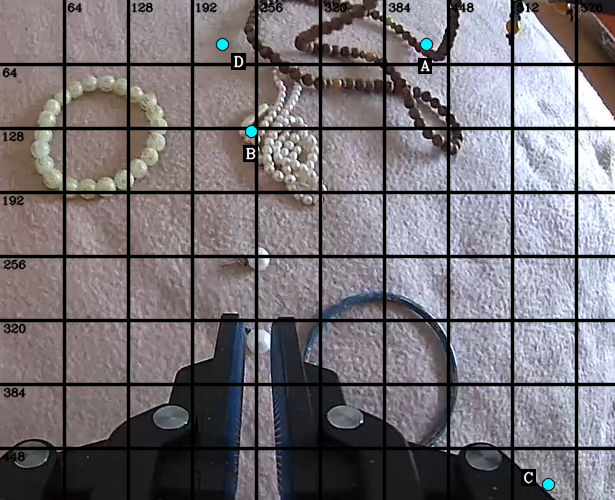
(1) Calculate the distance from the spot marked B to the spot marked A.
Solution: 15.8 centimetres
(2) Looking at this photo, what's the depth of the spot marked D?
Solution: 21.4 centimetres
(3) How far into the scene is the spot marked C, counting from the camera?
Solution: 17.8 centimetres
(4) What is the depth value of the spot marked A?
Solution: 27.5 centimetres
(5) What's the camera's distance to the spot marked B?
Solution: 19.5 centimetres
